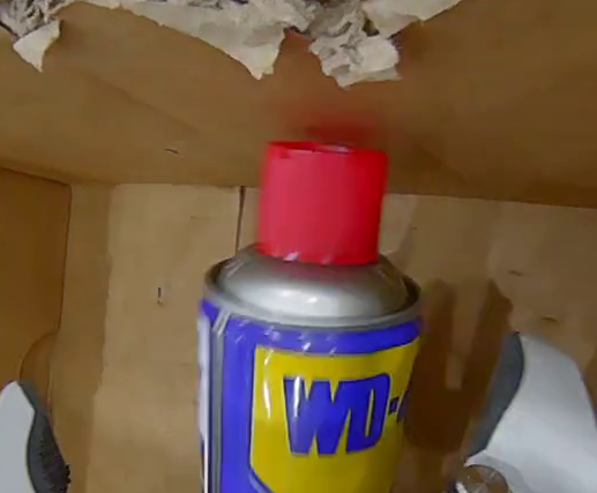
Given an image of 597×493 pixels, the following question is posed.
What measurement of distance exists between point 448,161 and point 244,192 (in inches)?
4.66

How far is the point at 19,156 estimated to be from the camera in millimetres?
240

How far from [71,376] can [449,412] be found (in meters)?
0.204

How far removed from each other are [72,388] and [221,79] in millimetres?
234

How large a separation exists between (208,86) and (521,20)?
0.226 feet

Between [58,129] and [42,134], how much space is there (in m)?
0.013

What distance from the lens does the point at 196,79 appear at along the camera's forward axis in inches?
4.98

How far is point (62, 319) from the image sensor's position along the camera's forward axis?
30.1 cm

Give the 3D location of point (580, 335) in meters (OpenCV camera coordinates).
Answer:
(0.100, 0.032, 0.198)

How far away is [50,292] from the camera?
0.294m

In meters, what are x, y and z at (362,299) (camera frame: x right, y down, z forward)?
(0.011, 0.011, 0.110)

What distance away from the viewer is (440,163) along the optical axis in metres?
0.173

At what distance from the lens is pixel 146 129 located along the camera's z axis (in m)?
0.176

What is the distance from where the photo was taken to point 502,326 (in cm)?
21.0

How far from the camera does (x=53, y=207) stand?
294mm

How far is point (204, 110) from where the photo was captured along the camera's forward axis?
0.149 metres

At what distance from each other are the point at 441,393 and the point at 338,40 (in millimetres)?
164

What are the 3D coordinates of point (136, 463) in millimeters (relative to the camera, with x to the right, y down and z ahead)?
(-91, 115, 280)
